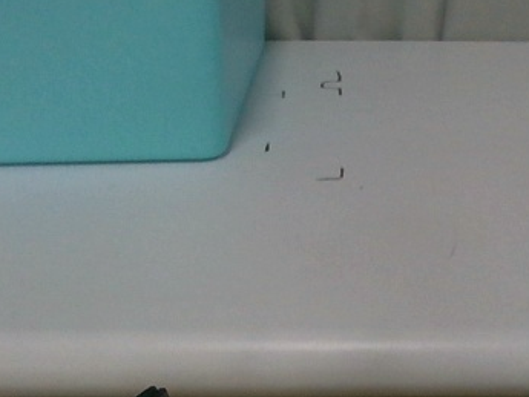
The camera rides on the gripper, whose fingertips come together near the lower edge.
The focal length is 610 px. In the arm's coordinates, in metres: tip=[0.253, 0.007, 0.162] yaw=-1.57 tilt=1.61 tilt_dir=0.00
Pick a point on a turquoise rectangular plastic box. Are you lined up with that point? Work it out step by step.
Turquoise rectangular plastic box: at (49, 40)
Where the gripper would land if it went straight down: below the image
Offset right in the image: about -0.165 m
Offset up in the image: about 0.252 m
Image right, in the arm's axes = (cos(yaw), sin(yaw)) = (cos(-1.57), sin(-1.57)) = (0.001, -1.000)
Image up, in the arm's axes = (-sin(yaw), cos(yaw)) = (1.000, 0.001)
Move = offset right * image right + offset up * image up = -0.165 * (0.001, -1.000) + 0.252 * (1.000, 0.001) = (0.252, 0.165) m
New position = tip + move = (0.253, 0.007) + (0.252, 0.165) = (0.505, 0.172) m
Length of the move = sqrt(0.252^2 + 0.165^2) = 0.301 m
Lined up (within 0.02 m)? 0.301 >= 0.02, so no
